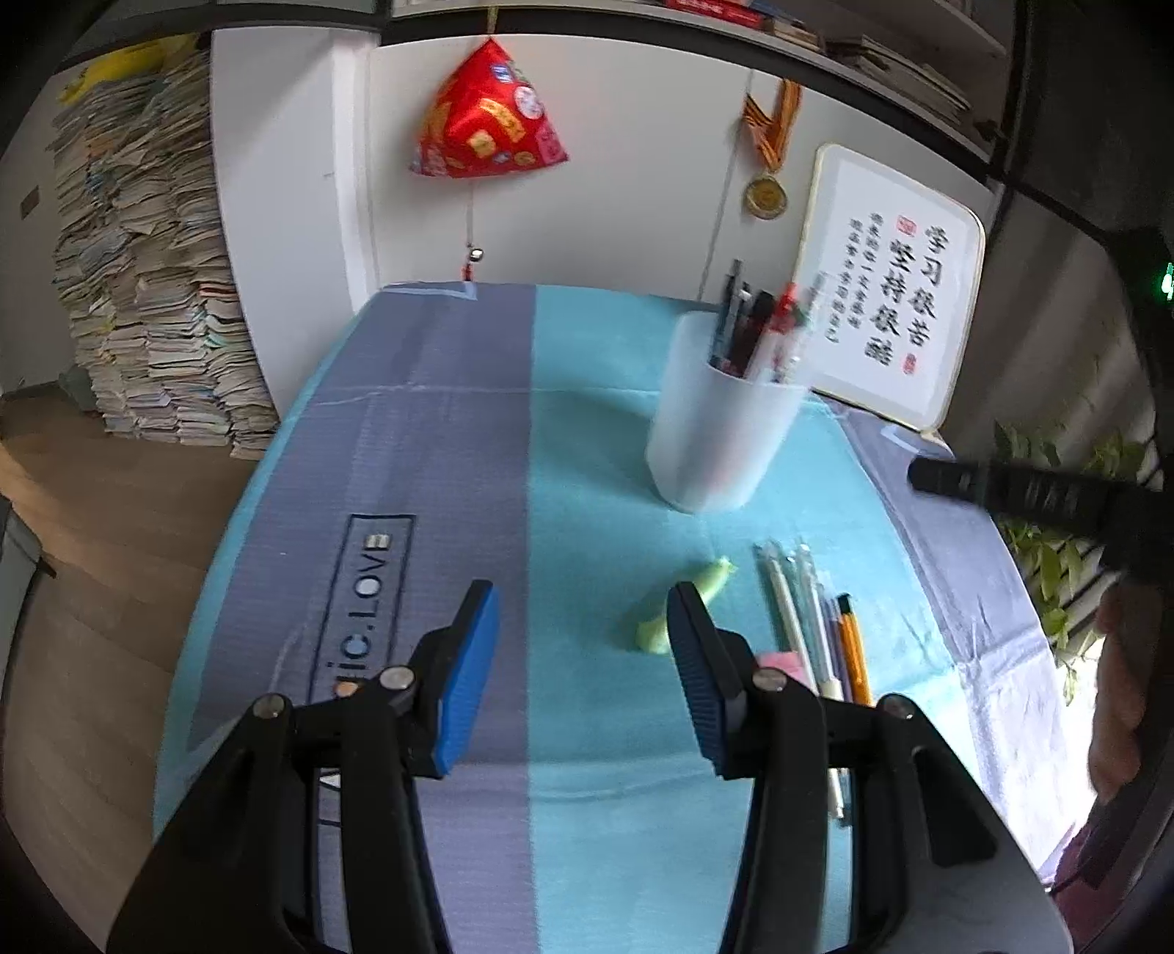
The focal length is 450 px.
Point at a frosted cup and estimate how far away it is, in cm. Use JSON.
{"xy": [719, 428], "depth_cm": 20.8}
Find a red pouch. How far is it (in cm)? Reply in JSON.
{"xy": [486, 124], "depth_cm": 35.2}
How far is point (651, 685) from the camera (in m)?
0.18
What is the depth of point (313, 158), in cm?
40.0
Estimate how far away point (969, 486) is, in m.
0.13
